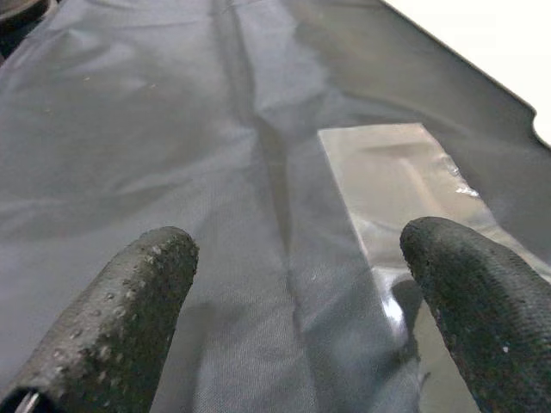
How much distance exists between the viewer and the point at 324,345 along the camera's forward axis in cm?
11.7

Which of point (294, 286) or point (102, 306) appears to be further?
point (294, 286)

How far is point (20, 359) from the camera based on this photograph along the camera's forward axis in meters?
0.12

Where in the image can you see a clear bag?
[396, 181]

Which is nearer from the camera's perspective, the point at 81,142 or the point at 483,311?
the point at 483,311

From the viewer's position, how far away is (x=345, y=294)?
0.13m

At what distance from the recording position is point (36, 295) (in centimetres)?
13.1

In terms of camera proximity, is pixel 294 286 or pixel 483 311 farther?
pixel 294 286

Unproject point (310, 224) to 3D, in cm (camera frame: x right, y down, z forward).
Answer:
(1.3, 0.8, 15.2)

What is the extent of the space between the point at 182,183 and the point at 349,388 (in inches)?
4.57

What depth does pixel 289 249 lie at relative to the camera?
0.471 ft

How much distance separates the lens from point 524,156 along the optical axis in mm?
187

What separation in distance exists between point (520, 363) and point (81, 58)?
0.31m

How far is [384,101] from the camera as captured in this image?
219 mm

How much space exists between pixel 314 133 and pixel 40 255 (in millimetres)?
144

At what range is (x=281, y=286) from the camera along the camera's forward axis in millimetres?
132

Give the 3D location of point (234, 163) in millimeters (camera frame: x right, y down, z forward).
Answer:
(-23, -22, 182)

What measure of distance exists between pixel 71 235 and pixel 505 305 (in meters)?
0.16
